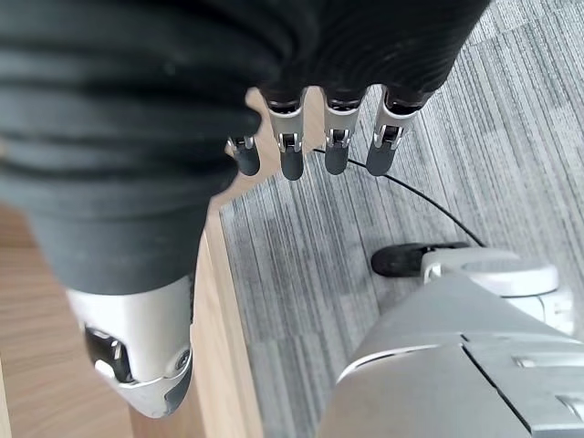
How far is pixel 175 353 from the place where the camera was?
0.084m

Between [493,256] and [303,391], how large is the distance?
1.638ft

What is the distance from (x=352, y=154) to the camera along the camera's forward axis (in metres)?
0.638

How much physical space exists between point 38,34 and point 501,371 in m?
0.143

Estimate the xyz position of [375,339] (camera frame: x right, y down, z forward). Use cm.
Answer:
(5.4, 5.8, 15.8)

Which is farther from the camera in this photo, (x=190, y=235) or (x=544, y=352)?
(x=544, y=352)

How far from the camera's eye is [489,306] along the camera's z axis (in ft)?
0.578

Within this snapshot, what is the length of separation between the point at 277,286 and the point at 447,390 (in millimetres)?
604

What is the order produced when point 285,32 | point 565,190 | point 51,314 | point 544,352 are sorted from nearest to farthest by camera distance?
point 285,32
point 544,352
point 565,190
point 51,314

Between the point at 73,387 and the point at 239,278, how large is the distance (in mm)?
441

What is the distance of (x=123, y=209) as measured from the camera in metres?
0.049

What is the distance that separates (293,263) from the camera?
0.680 metres

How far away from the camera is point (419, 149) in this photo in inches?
23.18

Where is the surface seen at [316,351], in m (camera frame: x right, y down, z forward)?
(0.090, 0.266, 0.646)

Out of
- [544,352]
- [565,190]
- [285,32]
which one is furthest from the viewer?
[565,190]

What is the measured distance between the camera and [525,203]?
516 millimetres

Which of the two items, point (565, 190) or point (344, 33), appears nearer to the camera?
point (344, 33)

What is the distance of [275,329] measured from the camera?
688mm

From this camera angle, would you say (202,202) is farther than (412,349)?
No

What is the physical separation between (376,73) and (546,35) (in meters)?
0.717

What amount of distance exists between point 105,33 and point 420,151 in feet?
2.133

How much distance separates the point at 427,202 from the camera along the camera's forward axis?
1.894ft

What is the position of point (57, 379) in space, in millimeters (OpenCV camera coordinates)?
(-481, 321, 636)
